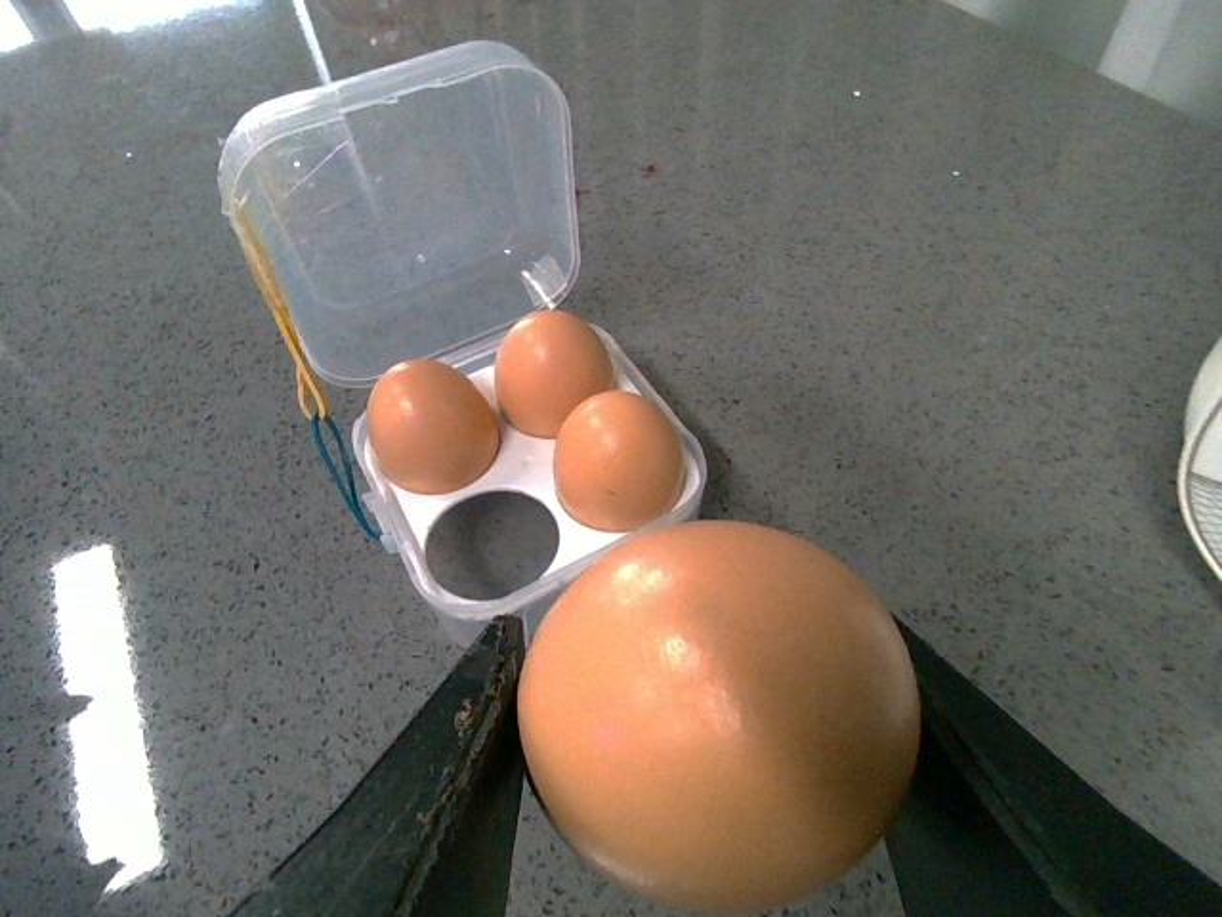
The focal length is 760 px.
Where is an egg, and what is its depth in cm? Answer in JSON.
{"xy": [716, 715], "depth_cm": 6.8}
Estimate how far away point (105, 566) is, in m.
0.279
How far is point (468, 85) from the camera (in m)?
0.207
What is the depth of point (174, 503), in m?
0.295
